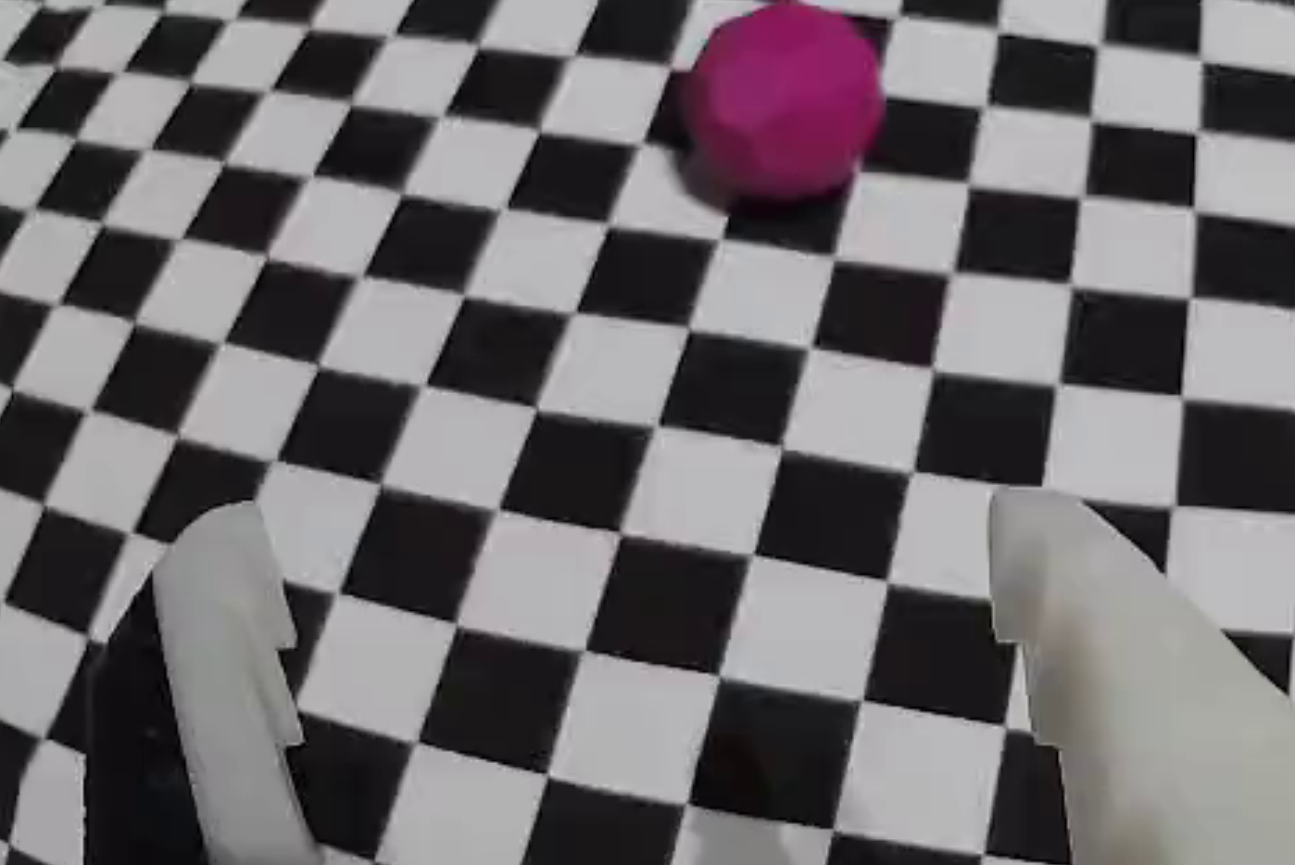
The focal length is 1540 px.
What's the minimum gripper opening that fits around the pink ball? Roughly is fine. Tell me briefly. Roughly 32mm.
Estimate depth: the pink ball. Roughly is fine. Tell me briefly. Roughly 245mm.
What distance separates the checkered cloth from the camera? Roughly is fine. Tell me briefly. About 259mm.
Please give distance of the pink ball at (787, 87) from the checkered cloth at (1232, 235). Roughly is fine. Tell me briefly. Somewhere around 81mm.
